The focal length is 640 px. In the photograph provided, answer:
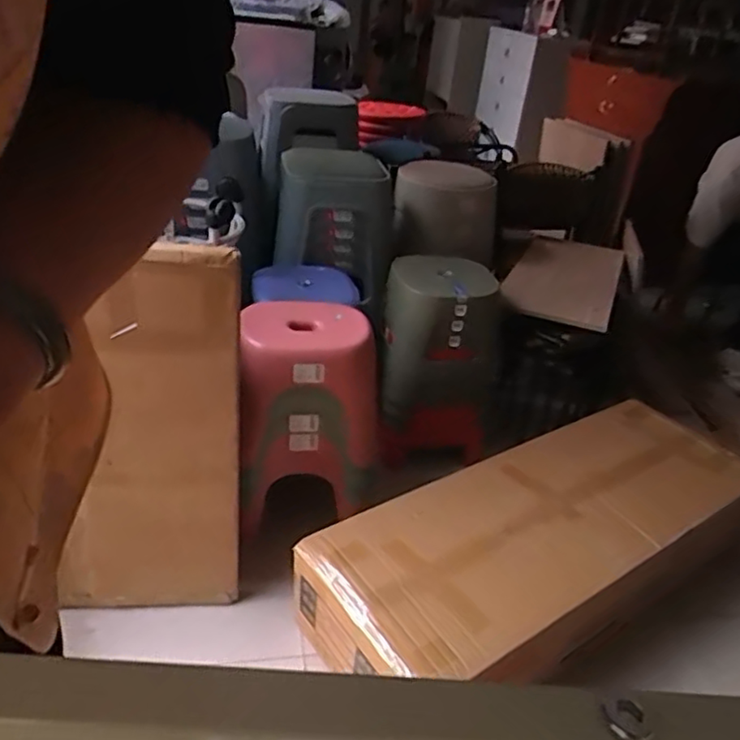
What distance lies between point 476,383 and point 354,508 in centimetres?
46.2

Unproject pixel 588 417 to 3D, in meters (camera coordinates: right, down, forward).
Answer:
(0.564, 0.122, 1.662)

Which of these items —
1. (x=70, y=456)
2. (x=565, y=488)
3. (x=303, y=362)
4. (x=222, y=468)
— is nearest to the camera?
(x=70, y=456)

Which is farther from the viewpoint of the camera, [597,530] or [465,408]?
[465,408]

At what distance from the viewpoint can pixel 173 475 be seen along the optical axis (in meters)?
1.129

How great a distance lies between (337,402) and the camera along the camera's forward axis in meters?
1.301

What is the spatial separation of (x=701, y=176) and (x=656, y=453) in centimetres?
141.3

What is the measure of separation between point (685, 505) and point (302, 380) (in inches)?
32.37

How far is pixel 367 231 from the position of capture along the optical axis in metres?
1.787

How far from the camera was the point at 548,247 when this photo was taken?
233.8cm

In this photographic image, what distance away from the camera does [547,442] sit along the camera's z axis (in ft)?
5.076

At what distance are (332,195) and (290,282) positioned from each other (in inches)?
13.12

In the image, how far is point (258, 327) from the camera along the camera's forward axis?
52.82 inches

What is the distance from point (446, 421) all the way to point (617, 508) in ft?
1.571

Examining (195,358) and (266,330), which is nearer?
(195,358)

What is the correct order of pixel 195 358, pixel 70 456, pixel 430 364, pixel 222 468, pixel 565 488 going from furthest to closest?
1. pixel 430 364
2. pixel 565 488
3. pixel 222 468
4. pixel 195 358
5. pixel 70 456

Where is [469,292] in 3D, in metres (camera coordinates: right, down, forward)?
(0.236, -0.184, 1.531)

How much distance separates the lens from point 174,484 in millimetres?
1134

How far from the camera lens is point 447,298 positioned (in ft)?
5.013

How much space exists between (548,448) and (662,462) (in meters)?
0.261

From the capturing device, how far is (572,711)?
135mm

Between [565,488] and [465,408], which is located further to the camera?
[465,408]

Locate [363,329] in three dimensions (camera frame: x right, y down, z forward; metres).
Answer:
(-0.013, -0.085, 1.367)
